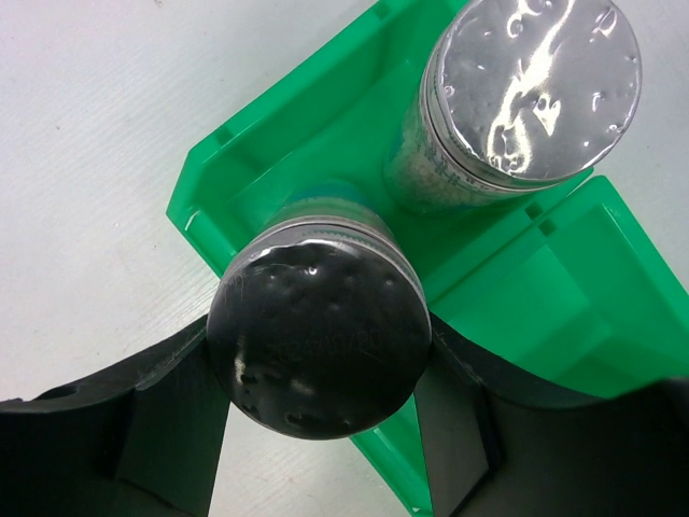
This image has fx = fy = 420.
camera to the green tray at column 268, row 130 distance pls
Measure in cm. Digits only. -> 20.1
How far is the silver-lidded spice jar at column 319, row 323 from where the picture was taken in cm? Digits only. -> 10.2
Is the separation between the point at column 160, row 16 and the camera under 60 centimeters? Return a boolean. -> true
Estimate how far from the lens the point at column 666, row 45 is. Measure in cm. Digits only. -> 25.9
